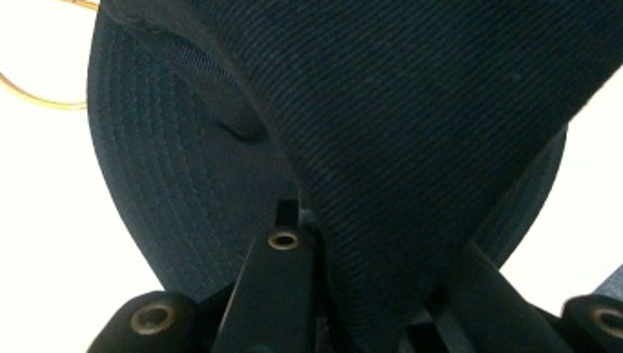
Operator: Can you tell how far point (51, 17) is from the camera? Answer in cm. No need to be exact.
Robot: I'd estimate 28 cm.
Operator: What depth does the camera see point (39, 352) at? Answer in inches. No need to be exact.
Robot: It's roughly 11 in from the lens.
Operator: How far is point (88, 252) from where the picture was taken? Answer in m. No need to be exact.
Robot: Roughly 0.28 m.
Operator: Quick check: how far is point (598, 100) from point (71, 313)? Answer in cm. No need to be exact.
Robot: I get 41 cm.
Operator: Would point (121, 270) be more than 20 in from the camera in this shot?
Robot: no
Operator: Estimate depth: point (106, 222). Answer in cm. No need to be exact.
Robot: Its depth is about 28 cm.
